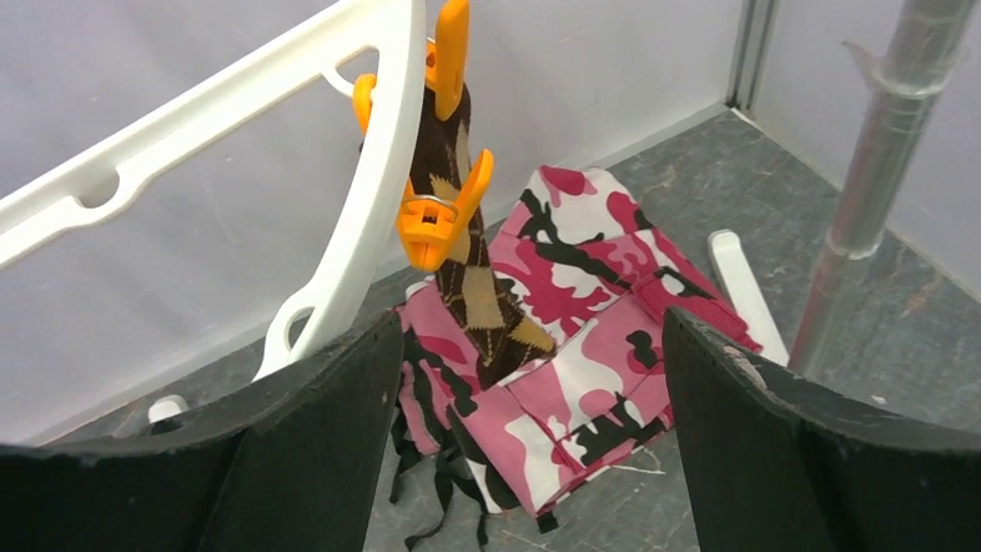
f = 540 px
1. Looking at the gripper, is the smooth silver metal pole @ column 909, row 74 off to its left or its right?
right
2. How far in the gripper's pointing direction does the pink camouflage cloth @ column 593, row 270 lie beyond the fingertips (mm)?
252 mm
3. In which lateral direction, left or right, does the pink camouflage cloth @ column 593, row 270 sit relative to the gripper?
right
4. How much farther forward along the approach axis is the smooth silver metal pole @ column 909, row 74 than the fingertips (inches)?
3.5 in
